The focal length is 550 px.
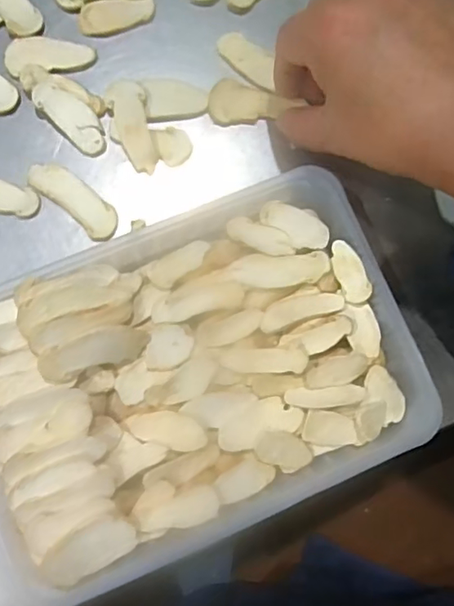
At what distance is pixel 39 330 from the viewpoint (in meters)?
0.267

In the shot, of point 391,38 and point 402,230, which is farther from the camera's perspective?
point 402,230

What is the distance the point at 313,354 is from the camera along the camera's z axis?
292 mm

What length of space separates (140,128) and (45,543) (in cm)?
22.7

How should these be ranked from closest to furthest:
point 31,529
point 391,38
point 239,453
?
1. point 391,38
2. point 31,529
3. point 239,453

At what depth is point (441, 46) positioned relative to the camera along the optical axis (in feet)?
0.744

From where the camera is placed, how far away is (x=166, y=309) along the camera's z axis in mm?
289

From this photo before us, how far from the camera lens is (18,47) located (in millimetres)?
320

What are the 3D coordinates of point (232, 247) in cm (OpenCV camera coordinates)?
(0.3, -3.1, 30.3)

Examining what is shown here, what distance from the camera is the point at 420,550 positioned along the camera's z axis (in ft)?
1.257

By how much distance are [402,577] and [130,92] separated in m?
0.372

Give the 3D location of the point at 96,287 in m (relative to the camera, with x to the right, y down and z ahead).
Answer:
(-0.068, -0.008, 0.284)

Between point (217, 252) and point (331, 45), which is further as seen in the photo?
point (217, 252)

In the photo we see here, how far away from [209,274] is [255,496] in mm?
120

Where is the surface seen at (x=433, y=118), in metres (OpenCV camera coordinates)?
(0.084, -0.075, 0.224)

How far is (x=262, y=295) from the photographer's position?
299 mm

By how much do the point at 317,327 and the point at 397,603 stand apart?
23.2cm

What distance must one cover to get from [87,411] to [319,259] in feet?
0.480

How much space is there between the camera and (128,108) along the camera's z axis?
0.317 metres

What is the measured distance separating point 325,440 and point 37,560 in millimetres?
154

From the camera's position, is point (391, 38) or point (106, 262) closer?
point (391, 38)

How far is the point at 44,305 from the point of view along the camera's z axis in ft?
0.891

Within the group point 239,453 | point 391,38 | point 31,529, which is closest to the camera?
point 391,38
